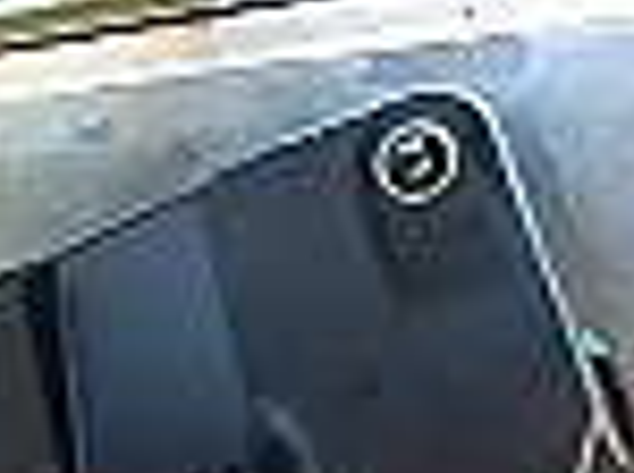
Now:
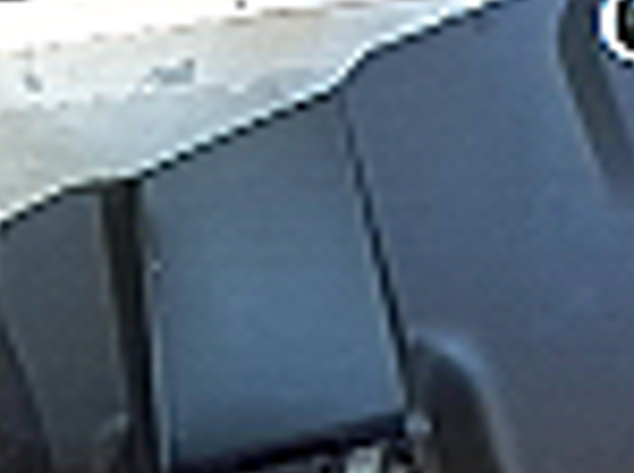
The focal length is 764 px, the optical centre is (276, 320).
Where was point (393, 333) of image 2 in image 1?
[246, 398]
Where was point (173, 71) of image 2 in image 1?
[95, 130]
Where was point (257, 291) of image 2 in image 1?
[149, 361]
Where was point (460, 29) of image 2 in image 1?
[282, 159]
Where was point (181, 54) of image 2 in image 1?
[101, 114]
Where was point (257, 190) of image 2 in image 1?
[147, 274]
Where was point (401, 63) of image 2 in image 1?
[241, 183]
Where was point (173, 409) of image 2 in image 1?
[90, 458]
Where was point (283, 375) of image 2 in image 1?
[169, 433]
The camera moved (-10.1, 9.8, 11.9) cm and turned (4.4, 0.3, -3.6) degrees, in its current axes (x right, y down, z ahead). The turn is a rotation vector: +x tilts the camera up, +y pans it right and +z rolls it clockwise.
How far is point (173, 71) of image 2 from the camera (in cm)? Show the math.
Match in image 1: (95, 130)
Lens distortion: small
Without the rotation = (95, 130) rotated by (-4.4, -0.3, 3.6) degrees = (104, 180)
Disparity in y = 180 - 71 = 109 px
Pixels from centre = 180 - 320 = -140 px
Depth = (focal length · move down - pixels from centre · move ahead) / disparity = (764 · 9.8 - (-140) · 11.9) / 109 = (7487.2 - (-1666)) / 109 = 9153.2 / 109 = 84.0 cm
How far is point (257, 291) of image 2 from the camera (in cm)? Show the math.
Match in image 1: (149, 361)
Lens distortion: small
Without the rotation = (149, 361) rotated by (-4.4, -0.3, 3.6) degrees = (140, 412)
Disparity in y = 412 - 291 = 121 px
Pixels from centre = 412 - 320 = 92 px
Depth = (focal length · move down - pixels from centre · move ahead) / disparity = (764 · 9.8 - 92 · 11.9) / 121 = (7487.2 - 1094.8) / 121 = 6392.4 / 121 = 52.8 cm
